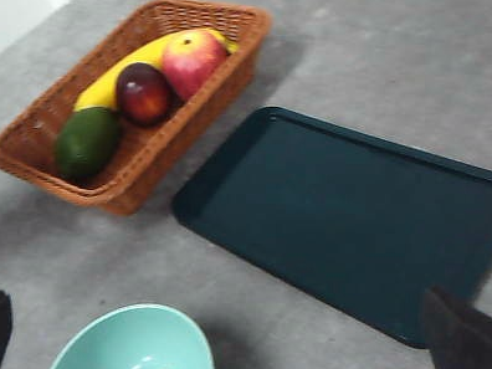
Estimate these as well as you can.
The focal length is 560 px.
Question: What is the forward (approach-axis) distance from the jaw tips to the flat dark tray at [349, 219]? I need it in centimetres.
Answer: 31.0 cm.

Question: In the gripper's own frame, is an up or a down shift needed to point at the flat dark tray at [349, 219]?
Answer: Down.

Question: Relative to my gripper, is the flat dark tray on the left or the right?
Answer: Right.

